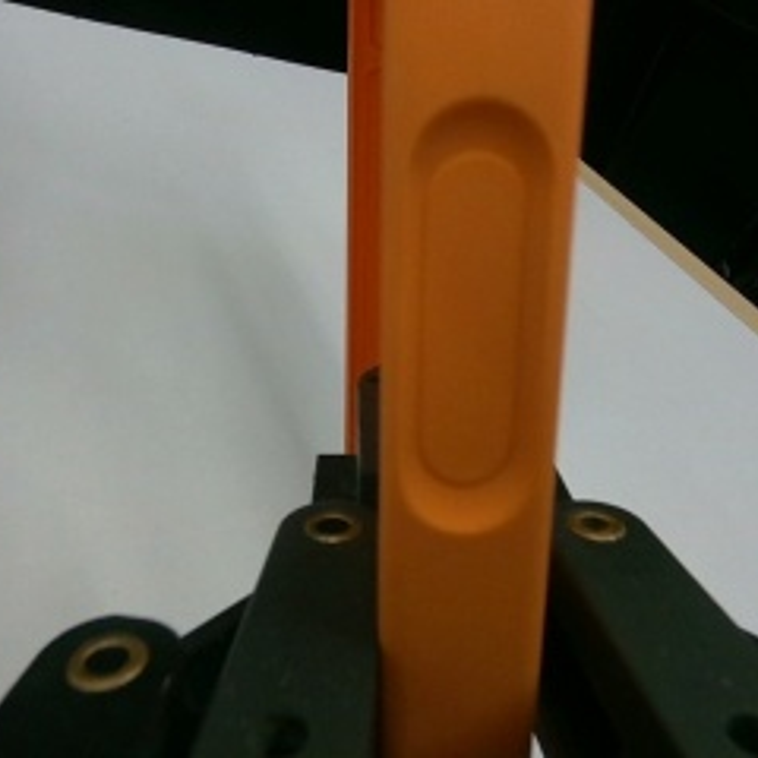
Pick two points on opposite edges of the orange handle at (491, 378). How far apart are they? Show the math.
True size ~ 1.2 cm
Edge pixels: (384, 378), (558, 379)
Apparent size = sqrt((558 - 384)**2 + (379 - 378)**2) = 174 px
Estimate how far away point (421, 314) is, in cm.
4.8
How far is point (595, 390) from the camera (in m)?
0.33
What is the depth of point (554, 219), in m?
0.05
